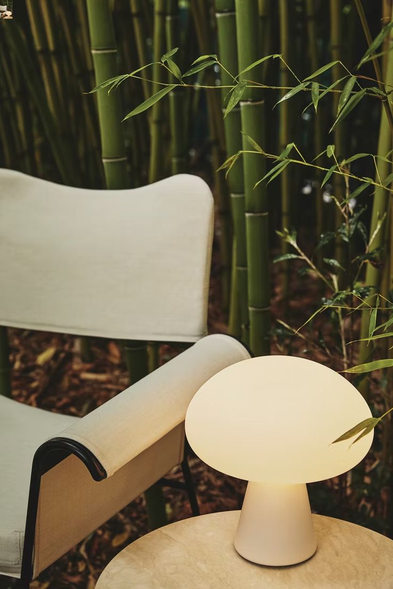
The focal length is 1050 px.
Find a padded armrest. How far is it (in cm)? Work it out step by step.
Location: (152, 403)
Opposite edges: (90, 451), (237, 341)
Size in the image = √((237 - 90)² + (451 - 341)²) = 184 px
Actual size ≈ 25.5 cm
Distance = focal length × actual size / size in the image = 1050 × 25.5 / 184 = 145.5 cm
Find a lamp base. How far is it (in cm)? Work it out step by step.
Location: (275, 525)
Opposite edges: (273, 485), (277, 566)
Size in the image = √((277 - 273)² + (566 - 485)²) = 81 px
Actual size ≈ 10.9 cm
Distance = focal length × actual size / size in the image = 1050 × 10.9 / 81 = 141.3 cm
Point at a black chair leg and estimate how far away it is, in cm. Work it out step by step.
Location: (189, 486)
Opposite edges: (184, 453), (196, 515)
Size in the image = √((196 - 184)² + (515 - 453)²) = 63 px
Actual size ≈ 10.9 cm
Distance = focal length × actual size / size in the image = 1050 × 10.9 / 63 = 181.7 cm
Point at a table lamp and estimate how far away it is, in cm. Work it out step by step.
Location: (277, 446)
Opposite edges: (275, 564), (277, 356)
Size in the image = √((277 - 275)² + (564 - 356)²) = 208 px
Actual size ≈ 27.0 cm
Distance = focal length × actual size / size in the image = 1050 × 27.0 / 208 = 136.3 cm
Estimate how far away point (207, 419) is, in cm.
138.1
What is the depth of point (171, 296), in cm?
180.1
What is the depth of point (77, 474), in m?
1.50
